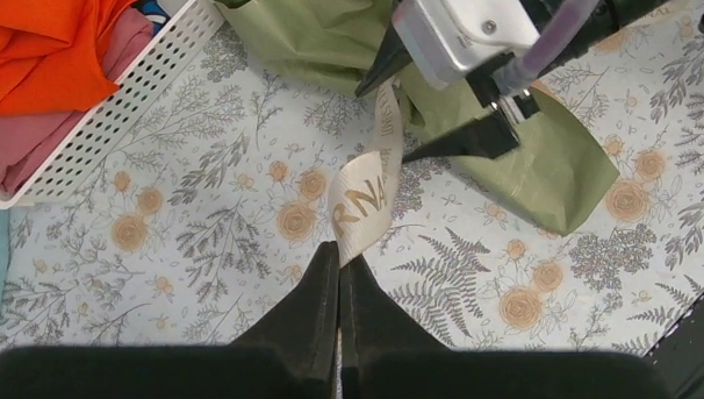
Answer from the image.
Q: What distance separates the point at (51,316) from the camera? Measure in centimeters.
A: 53.6
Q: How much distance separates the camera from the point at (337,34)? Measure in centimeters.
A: 43.1
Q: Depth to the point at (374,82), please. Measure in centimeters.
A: 34.0
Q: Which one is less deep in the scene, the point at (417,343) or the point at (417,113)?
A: point at (417,343)
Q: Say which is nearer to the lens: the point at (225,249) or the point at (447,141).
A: point at (447,141)
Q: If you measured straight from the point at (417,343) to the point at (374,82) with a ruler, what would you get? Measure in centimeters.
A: 28.1
